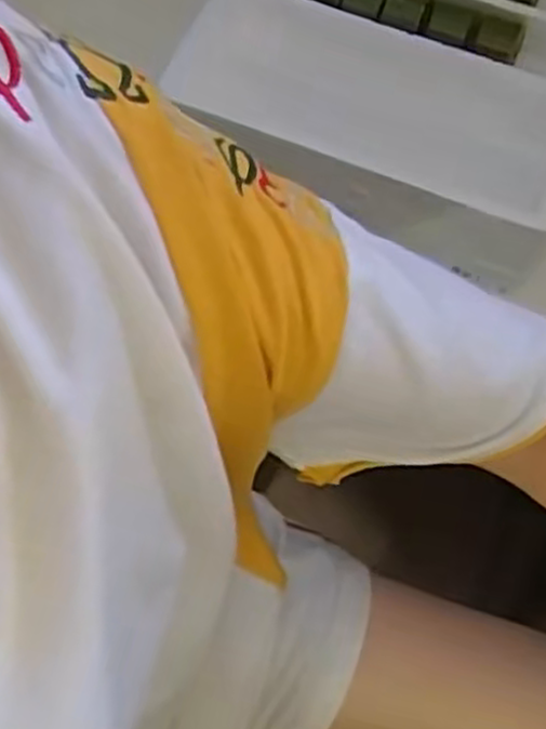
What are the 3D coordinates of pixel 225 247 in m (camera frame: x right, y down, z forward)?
(-0.014, -0.035, 0.243)

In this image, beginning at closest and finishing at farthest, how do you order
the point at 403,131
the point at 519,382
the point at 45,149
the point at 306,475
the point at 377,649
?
the point at 45,149 → the point at 519,382 → the point at 306,475 → the point at 403,131 → the point at 377,649

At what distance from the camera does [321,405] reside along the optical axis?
28.2 centimetres

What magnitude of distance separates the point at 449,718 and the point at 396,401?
14.56 inches

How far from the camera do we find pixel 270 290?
0.253 meters

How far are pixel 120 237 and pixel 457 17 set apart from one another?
0.391 meters

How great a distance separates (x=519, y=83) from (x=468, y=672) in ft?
1.299

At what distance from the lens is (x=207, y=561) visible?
1.131 feet

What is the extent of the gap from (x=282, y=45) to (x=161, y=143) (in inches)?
13.31

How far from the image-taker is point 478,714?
54.7cm

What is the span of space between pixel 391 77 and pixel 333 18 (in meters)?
0.058

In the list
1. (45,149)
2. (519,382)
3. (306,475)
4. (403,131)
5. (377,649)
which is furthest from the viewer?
(377,649)

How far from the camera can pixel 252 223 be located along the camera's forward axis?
0.248 m

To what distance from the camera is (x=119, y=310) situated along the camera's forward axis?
0.725 feet

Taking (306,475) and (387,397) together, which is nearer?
(387,397)

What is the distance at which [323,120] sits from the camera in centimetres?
53.0

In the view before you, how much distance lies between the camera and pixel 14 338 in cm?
20.7

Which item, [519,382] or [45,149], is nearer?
[45,149]

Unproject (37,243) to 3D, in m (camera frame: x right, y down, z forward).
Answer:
(-0.058, -0.030, 0.205)

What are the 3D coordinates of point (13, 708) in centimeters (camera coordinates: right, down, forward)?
(-7.4, 9.9, 23.7)

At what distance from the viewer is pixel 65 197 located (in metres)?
0.205

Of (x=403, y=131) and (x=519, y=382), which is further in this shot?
(x=403, y=131)

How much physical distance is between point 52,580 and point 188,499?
0.057m
